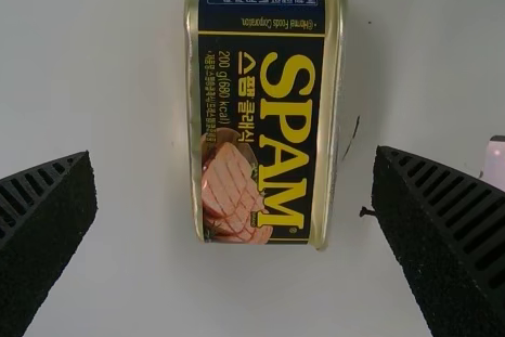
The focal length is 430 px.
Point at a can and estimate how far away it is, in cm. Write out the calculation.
Location: (264, 44)
Opposite edges: (187, 106), (335, 114)
Size in pixels = sqrt((335 - 187)**2 + (114 - 106)**2) = 148 px
Physical size ~ 5.0 cm
Distance = focal length * physical size / size in pixels = 430 * 5.0 / 148 = 14.5 cm
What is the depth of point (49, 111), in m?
0.192
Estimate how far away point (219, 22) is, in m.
0.135
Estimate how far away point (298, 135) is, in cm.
14.6
